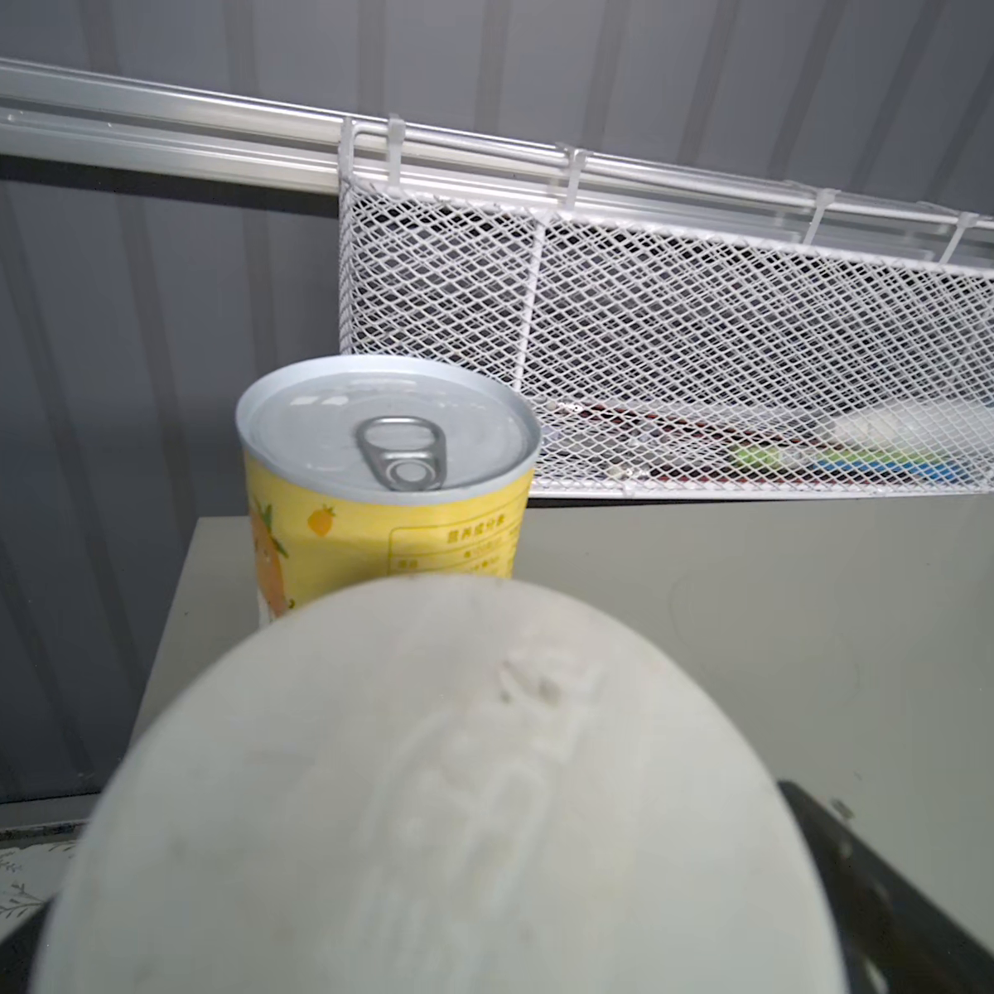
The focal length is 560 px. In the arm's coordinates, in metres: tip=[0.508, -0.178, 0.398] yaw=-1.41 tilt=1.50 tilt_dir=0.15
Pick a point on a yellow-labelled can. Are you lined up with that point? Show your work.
Yellow-labelled can: at (388, 518)
Going straight down, the gripper lands at: (460, 916)
Error right in the image ≈ -0.021 m
Error up in the image ≈ 0.041 m
Image right, in the arm's axes = (cos(yaw), sin(yaw)) = (cos(-1.41), sin(-1.41)) = (0.160, -0.987)
Image up, in the arm's axes = (-sin(yaw), cos(yaw)) = (0.987, 0.160)
Move = error right × image right + error up × image up = -0.021 × (0.160, -0.987) + 0.041 × (0.987, 0.160) = (0.037, 0.027) m
Target = tip + move = (0.508, -0.178) + (0.037, 0.027) = (0.545, -0.151) m
Length of the move = √(0.037² + 0.027²) = 0.046 m
Lined up (within 0.02 m)? 0.046 ≥ 0.02, so no
